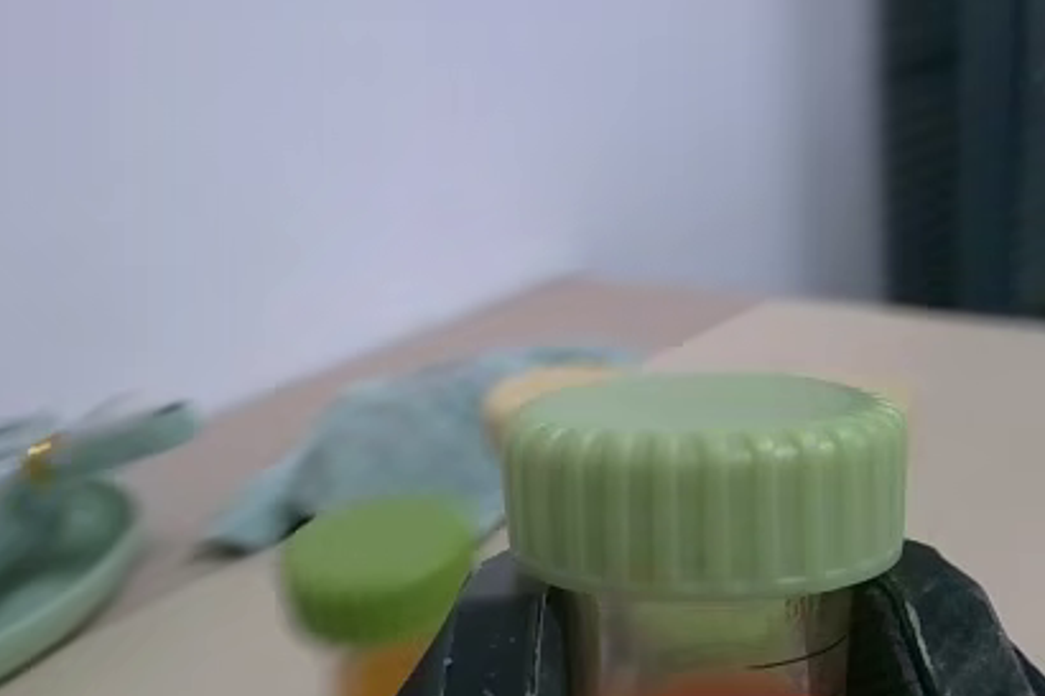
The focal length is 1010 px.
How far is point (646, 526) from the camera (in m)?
0.071
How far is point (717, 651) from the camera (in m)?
0.077
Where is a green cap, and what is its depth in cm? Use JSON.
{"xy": [689, 488], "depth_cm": 6.9}
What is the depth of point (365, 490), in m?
0.436
